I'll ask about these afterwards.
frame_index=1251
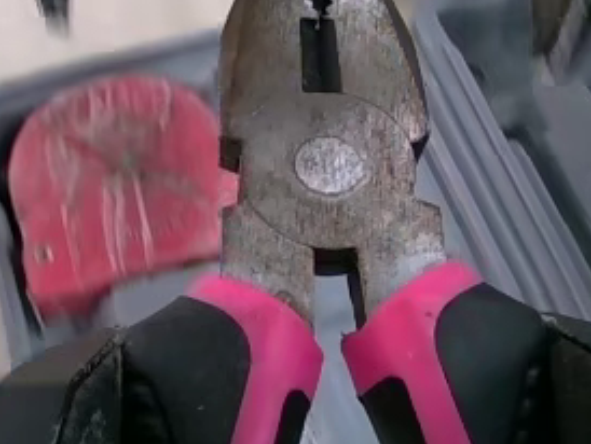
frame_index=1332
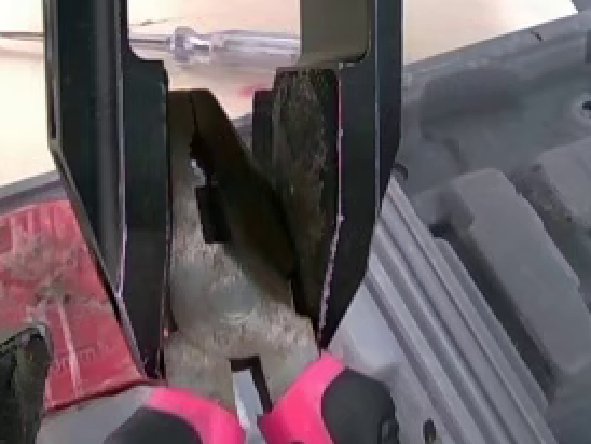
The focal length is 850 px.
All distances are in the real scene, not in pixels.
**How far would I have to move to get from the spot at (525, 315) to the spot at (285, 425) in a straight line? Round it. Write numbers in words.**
Twelve centimetres.

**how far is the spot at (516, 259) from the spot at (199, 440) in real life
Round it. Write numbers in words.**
Fourteen centimetres.

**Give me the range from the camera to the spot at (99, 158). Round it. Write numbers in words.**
Twelve centimetres.

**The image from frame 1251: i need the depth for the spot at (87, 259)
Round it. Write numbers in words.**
Twenty-one centimetres.

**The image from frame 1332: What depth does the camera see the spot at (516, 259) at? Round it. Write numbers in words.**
Twenty-four centimetres.

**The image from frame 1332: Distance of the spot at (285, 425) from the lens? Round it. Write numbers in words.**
Thirteen centimetres.

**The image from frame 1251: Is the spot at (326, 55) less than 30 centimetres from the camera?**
Yes.

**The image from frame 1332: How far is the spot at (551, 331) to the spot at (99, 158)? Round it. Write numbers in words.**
Fourteen centimetres.

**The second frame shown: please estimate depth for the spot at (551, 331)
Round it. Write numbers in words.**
Twenty-three centimetres.

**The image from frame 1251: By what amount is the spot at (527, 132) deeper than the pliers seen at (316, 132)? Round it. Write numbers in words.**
Fifteen centimetres.

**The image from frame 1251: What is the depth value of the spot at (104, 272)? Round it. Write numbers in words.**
Twenty-one centimetres.

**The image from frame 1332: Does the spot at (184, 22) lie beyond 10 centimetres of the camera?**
Yes.

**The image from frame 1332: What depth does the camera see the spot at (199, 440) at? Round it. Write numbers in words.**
Thirteen centimetres.

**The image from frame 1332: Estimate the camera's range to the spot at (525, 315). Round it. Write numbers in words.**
Twenty-three centimetres.

